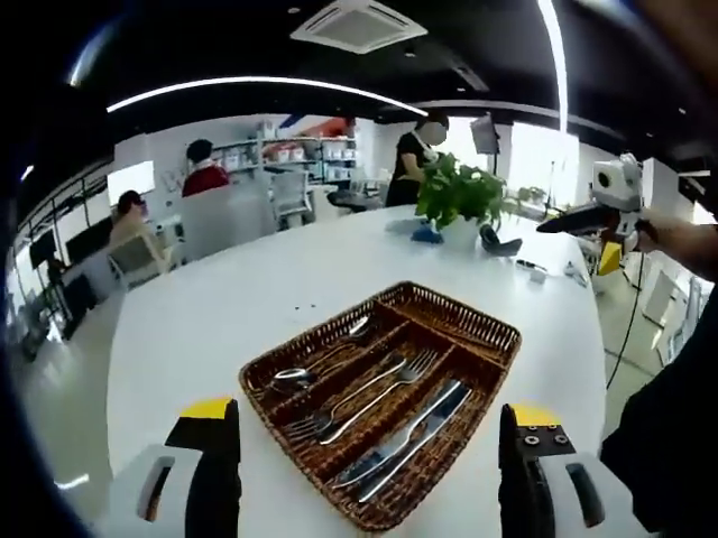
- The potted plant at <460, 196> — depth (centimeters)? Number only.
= 65.2
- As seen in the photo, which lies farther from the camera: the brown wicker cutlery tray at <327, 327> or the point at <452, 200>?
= point at <452, 200>
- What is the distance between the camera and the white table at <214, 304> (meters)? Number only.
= 0.466
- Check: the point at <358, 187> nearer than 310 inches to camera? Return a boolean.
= true
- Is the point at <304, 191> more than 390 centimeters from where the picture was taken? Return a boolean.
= false
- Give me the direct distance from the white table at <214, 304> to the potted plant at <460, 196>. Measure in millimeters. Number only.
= 742
